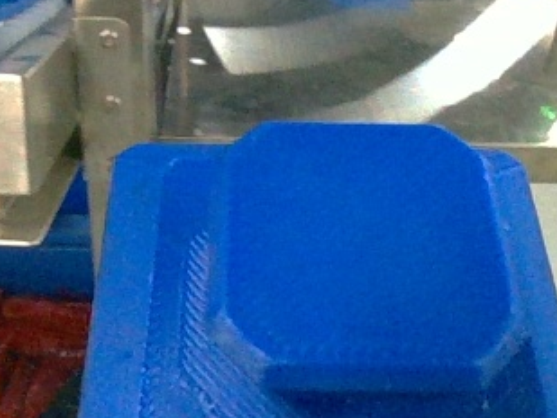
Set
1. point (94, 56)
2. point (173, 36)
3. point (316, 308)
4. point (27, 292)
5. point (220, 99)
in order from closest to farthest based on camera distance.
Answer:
point (316, 308), point (94, 56), point (220, 99), point (173, 36), point (27, 292)

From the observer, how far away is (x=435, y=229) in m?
0.066

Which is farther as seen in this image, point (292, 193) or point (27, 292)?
point (27, 292)

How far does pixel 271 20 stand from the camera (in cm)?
93.3

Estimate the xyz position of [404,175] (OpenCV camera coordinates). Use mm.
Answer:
(12, -3, 69)

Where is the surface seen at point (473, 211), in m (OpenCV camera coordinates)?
(0.018, 0.000, 0.067)

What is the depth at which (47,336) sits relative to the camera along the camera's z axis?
95.1 cm

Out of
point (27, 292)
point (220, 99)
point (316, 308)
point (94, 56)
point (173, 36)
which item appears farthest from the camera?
point (27, 292)

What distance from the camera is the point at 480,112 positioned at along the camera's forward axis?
717 millimetres

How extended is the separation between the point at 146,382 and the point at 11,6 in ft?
2.206

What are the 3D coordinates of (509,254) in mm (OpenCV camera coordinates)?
(20, 4, 66)

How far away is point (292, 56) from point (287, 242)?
30.80 inches

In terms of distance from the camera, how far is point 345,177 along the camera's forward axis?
6.7cm

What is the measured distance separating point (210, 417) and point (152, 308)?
0.43 inches

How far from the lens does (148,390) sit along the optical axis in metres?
0.061

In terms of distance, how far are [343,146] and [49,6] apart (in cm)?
67.0

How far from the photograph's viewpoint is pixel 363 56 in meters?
0.838

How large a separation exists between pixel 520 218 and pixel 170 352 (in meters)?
0.036

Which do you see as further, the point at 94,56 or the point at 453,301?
the point at 94,56

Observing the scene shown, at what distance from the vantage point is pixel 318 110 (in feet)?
2.291

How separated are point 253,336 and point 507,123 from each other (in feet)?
2.244

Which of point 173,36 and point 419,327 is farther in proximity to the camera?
point 173,36

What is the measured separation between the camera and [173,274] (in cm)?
6.6
